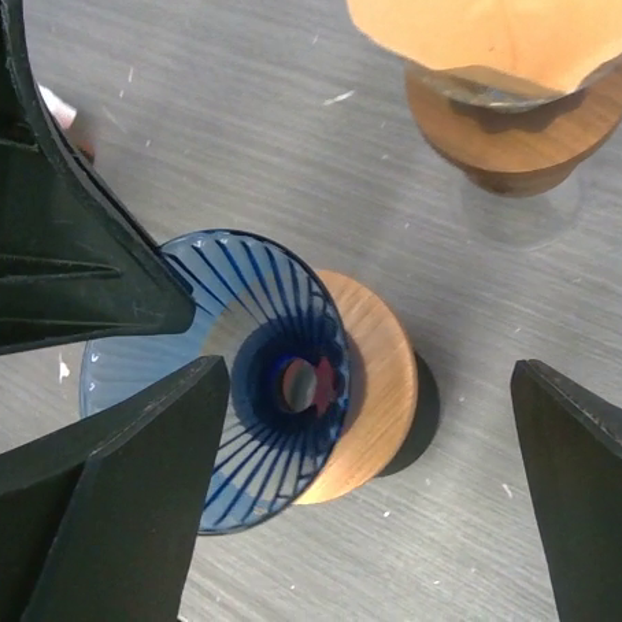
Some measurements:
Q: what's the forward distance to the blue ribbed cone from the fingertips along the gripper's axis
A. 5.8 centimetres B. 2.9 centimetres C. 2.1 centimetres D. 4.1 centimetres
A: A
Q: Where is the blue ribbed cone left-right relative to the gripper fingers, and how far?
A. left 4.0 centimetres B. right 4.0 centimetres
A: A
